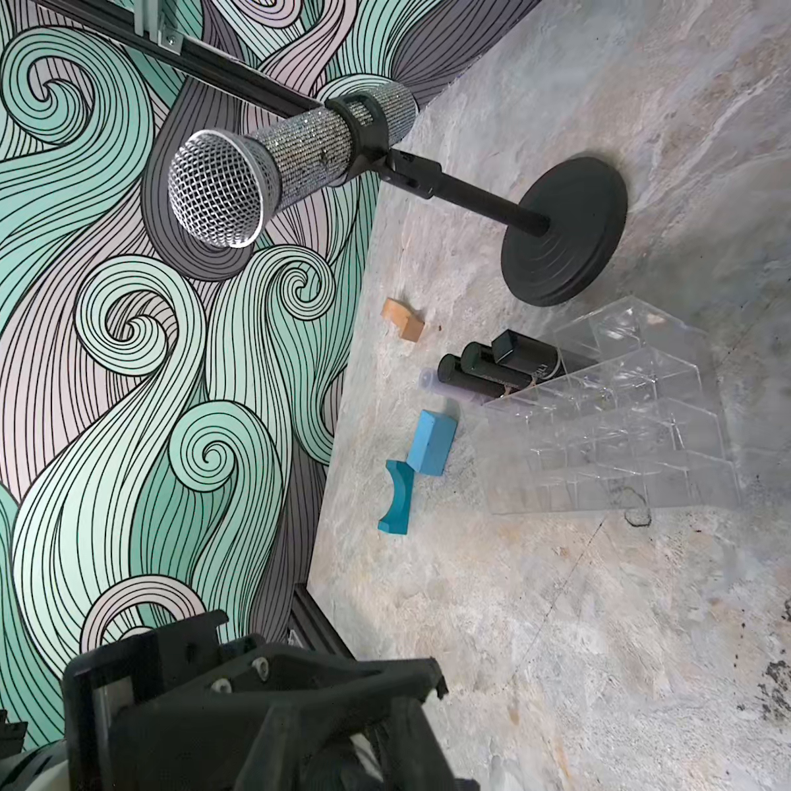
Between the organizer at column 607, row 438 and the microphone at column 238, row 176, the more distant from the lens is the organizer.
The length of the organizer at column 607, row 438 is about 180 millimeters.
